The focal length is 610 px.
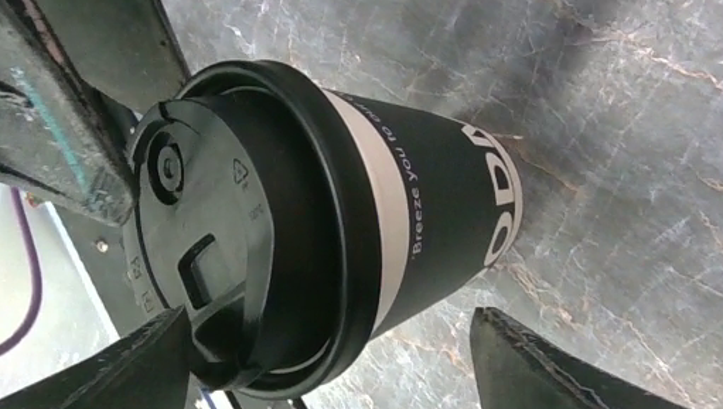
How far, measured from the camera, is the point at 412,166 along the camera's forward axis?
15.6 centimetres

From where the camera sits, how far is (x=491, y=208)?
19.6 centimetres

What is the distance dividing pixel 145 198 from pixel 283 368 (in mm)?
58

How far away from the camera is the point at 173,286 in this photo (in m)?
0.15

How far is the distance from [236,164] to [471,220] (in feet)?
0.26

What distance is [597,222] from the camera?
21.1 centimetres

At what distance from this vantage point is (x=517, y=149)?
227 mm

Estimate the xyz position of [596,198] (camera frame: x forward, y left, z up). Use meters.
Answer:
(0.210, -0.079, 0.002)

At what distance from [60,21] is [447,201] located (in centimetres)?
12.8

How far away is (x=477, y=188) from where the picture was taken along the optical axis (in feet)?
0.62

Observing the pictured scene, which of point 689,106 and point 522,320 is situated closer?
point 689,106

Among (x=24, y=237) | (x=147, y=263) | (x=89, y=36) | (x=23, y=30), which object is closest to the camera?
(x=23, y=30)

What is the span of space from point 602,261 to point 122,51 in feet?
0.56

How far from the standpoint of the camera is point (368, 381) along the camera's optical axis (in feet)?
0.91

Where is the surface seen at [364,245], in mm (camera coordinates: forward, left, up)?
(130, 0, -9)

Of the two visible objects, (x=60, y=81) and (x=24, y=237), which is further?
(x=24, y=237)

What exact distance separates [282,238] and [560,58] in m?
0.14

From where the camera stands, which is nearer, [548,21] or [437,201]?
[437,201]

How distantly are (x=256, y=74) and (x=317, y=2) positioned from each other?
15.0cm

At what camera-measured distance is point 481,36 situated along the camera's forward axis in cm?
23.2

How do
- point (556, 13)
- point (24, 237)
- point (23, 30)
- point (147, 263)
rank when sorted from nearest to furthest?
point (23, 30)
point (147, 263)
point (556, 13)
point (24, 237)

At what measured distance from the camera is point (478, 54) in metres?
0.23

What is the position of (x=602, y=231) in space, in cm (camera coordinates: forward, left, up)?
(21.0, -8.1, -0.9)
